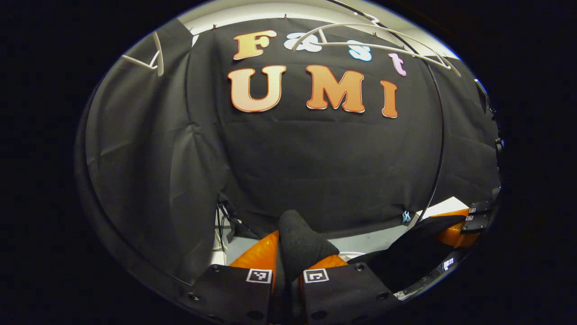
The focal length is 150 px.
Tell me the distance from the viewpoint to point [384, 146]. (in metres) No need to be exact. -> Roughly 0.73 m from the viewpoint.
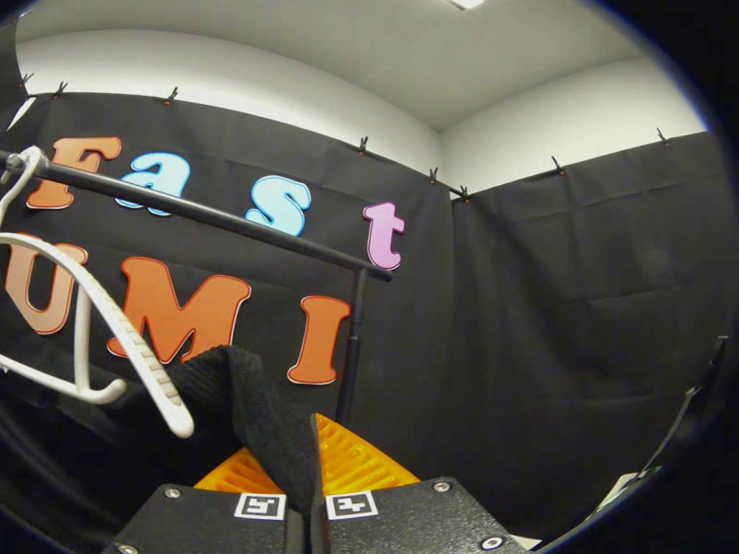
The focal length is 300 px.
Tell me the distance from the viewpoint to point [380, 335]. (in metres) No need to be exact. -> Roughly 1.08 m from the viewpoint.
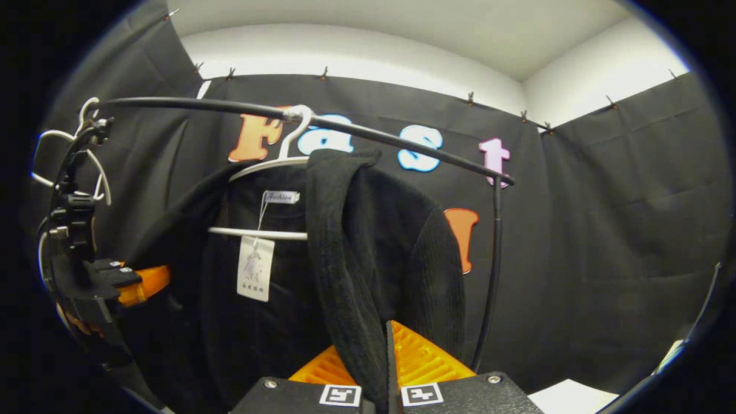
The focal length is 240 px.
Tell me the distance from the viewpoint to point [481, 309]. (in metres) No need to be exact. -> Roughly 0.91 m from the viewpoint.
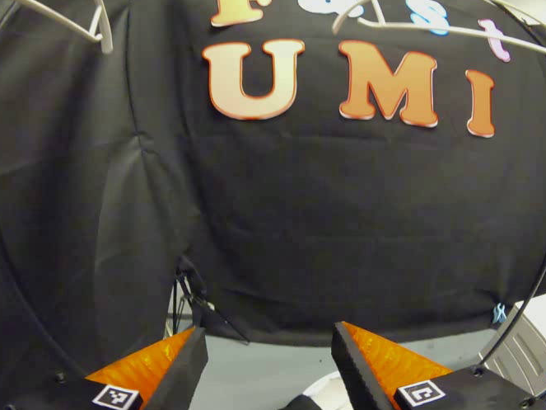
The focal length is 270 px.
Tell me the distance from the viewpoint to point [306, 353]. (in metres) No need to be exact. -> Roughly 0.98 m from the viewpoint.
